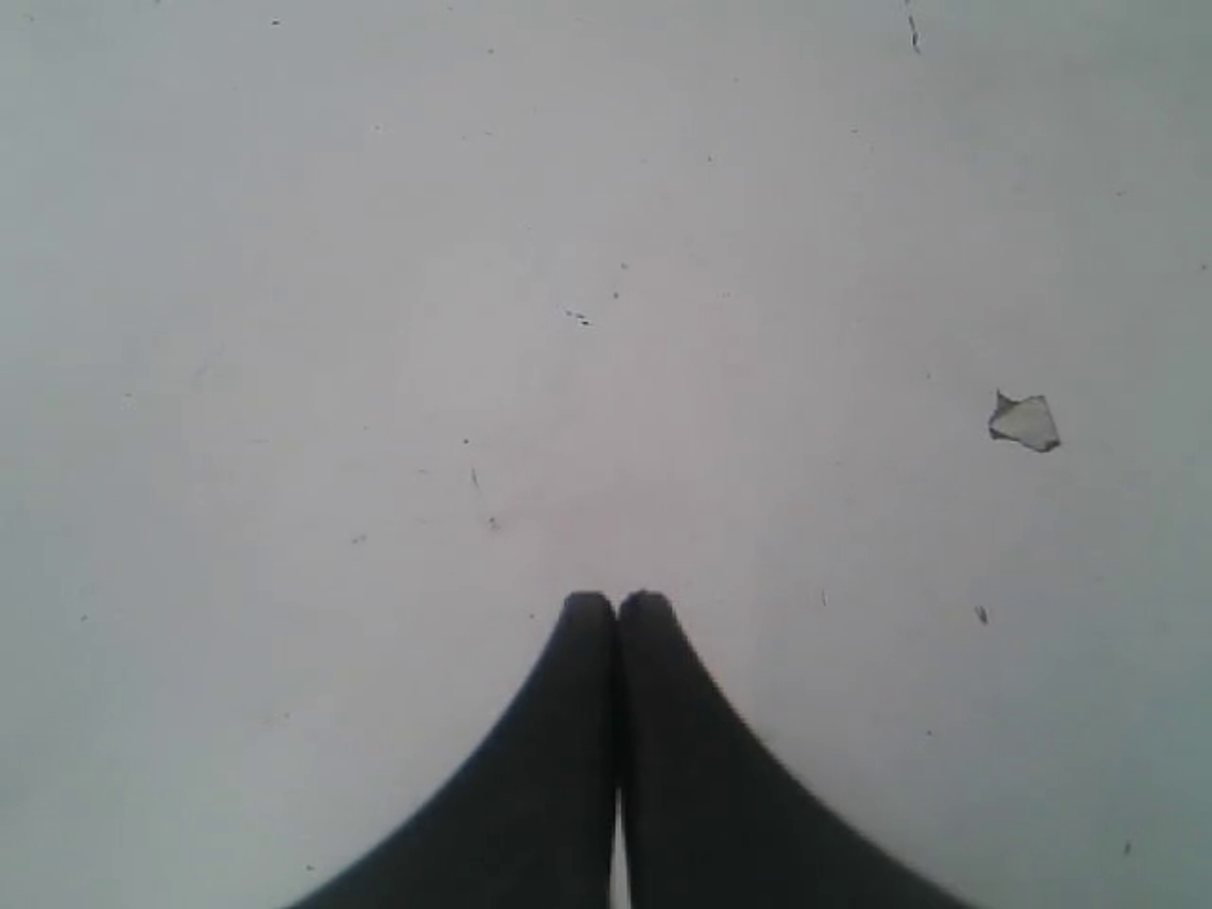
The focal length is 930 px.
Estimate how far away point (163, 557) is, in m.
0.24
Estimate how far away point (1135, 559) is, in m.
0.25
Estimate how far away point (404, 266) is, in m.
0.30
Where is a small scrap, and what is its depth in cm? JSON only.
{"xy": [1025, 421], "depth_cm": 27.8}
